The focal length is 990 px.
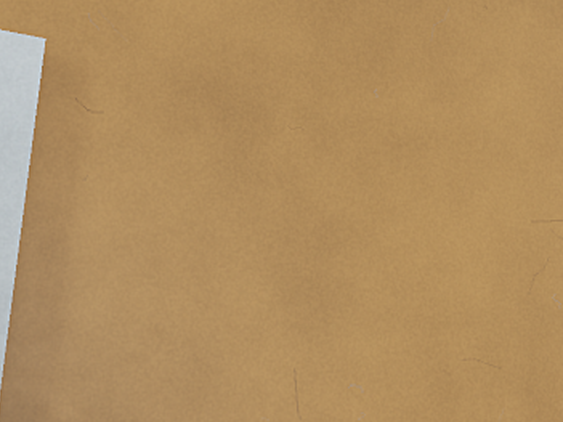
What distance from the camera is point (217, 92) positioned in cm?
22.4

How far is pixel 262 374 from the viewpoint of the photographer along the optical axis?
0.217 m

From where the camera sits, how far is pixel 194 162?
21.9 cm

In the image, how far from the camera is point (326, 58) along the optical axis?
0.236 metres

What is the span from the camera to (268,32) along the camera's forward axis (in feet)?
0.759

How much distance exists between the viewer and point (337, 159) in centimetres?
23.3

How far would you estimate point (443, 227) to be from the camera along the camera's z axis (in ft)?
0.791
